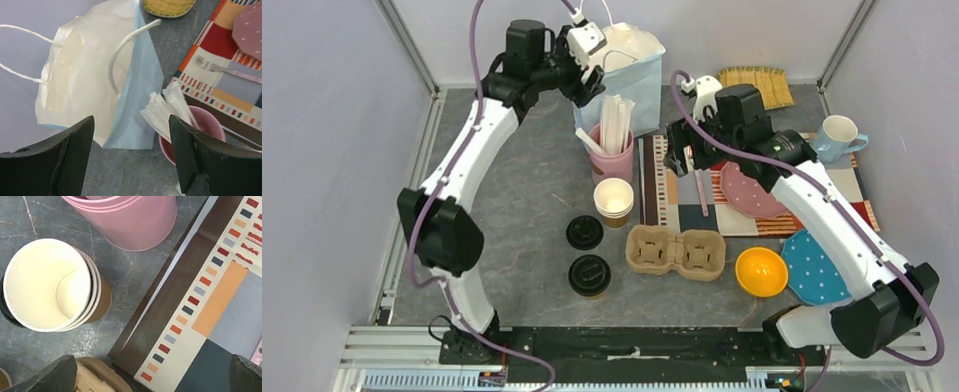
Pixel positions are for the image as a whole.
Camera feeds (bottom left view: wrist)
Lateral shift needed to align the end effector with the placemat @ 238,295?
Right by 4.1 inches
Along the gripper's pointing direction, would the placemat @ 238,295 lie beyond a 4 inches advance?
Yes
